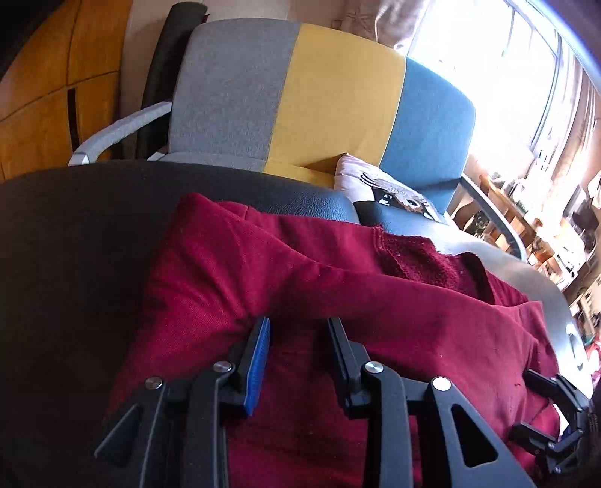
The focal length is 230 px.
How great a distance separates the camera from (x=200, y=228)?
128 mm

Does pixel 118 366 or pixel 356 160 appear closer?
pixel 118 366

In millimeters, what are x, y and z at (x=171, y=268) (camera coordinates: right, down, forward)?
(-68, 3, 115)

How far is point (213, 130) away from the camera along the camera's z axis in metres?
0.631

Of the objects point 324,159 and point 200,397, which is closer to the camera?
point 200,397

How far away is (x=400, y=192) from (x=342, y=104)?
33.9cm

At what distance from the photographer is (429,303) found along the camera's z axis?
4.89 inches

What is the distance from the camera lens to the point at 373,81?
21.04 inches

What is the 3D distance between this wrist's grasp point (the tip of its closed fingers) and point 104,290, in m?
0.159

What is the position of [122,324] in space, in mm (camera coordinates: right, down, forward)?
(-128, 45, 132)

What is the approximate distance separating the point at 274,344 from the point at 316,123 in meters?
0.714

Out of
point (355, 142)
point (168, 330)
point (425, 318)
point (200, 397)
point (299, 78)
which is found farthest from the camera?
point (355, 142)

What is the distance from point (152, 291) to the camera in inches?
4.25

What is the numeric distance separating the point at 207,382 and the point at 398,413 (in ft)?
0.199

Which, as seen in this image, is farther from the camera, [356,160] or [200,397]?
[356,160]

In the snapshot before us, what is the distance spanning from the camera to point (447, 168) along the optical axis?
27.19 inches

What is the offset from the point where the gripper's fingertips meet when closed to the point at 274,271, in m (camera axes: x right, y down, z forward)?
(-0.012, -0.030, 0.004)

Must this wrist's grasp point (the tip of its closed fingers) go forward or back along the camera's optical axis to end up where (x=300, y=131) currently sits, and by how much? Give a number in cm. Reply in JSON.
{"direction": "forward", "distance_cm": 52.1}

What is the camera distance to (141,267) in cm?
16.8

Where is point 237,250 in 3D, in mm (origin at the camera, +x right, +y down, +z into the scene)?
(-32, -7, 129)

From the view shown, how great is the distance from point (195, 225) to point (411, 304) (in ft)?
0.449

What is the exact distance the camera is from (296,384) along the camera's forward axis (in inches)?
3.91

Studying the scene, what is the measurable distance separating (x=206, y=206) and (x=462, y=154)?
3.152 feet

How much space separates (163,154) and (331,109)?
1.967ft

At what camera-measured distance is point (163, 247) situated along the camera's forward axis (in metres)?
0.123

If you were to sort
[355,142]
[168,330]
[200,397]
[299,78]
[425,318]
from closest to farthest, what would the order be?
1. [200,397]
2. [168,330]
3. [425,318]
4. [299,78]
5. [355,142]

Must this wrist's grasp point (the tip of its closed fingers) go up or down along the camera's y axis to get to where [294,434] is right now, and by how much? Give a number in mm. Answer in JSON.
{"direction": "down", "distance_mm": 40}
